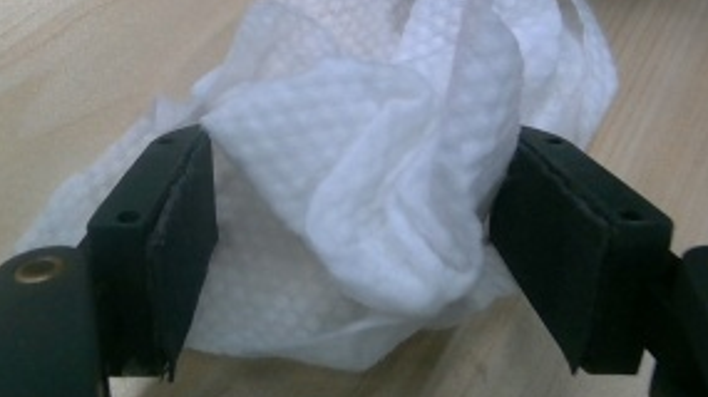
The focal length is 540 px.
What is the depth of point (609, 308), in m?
0.066
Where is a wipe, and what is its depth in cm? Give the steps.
Pixel: (426, 50)
Edge pixels: (231, 49), (477, 308)
Span in pixels = sqrt((477 - 231)**2 + (308 - 49)**2) = 357 px
Real span ~ 6.9 cm
Depth = focal length * real span / span in pixels = 540 * 6.9 / 357 = 10.4 cm
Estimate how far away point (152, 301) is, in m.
0.064
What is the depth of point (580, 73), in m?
0.111
